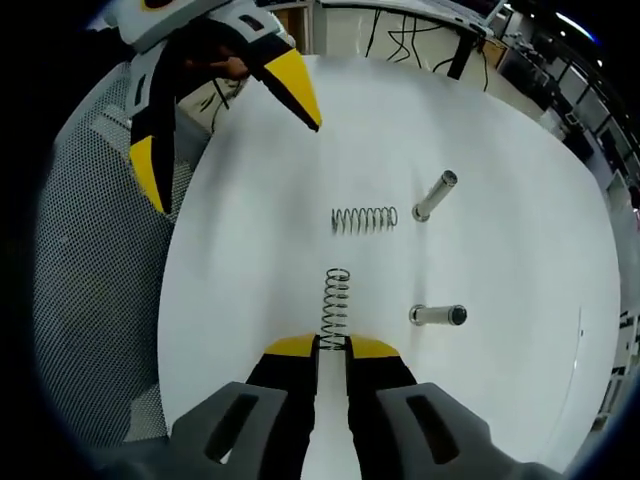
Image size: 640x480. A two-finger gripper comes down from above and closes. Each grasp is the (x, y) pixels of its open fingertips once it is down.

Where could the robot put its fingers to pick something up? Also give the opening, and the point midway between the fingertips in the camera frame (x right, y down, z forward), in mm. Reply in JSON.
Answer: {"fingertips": [[417, 184], [449, 213]], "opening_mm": 34, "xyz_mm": [83, -36, 149]}

